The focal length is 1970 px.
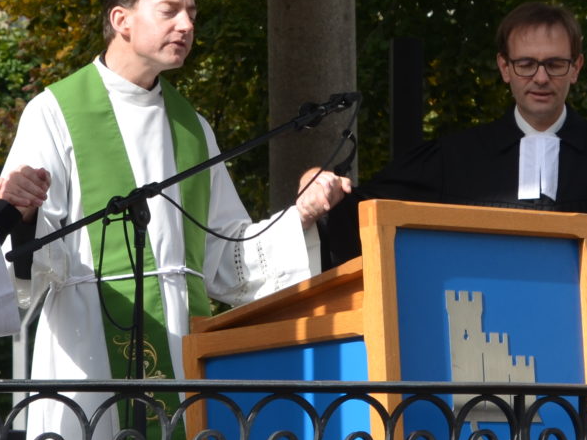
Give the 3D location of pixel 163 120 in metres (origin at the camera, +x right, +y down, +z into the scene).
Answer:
(-0.38, -0.29, 5.88)

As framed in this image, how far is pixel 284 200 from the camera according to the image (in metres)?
8.82

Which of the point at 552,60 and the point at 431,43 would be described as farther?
the point at 431,43

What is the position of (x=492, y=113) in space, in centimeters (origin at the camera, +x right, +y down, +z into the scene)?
(122, -66, 1212)

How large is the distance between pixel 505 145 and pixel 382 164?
696 centimetres

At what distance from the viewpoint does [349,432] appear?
4841mm

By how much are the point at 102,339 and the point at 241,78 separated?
7.32m

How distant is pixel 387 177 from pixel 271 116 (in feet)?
11.0

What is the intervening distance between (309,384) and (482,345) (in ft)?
1.89

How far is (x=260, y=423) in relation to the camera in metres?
5.07

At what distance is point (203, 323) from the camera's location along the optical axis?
5.43 m

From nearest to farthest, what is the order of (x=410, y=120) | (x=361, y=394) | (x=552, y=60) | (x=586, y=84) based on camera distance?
(x=361, y=394), (x=552, y=60), (x=410, y=120), (x=586, y=84)

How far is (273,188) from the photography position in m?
8.98

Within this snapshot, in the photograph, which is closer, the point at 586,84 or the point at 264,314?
the point at 264,314

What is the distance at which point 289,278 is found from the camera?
5764 mm

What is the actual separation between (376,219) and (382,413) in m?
0.46

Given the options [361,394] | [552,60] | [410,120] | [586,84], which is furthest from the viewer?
[586,84]

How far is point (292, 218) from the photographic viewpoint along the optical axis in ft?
18.7

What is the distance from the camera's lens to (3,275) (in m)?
5.15

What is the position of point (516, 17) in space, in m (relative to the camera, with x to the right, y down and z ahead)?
(0.63, -0.58, 5.59)

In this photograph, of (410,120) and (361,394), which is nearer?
(361,394)

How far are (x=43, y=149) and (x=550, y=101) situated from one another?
146 cm

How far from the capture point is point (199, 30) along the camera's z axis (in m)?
13.2
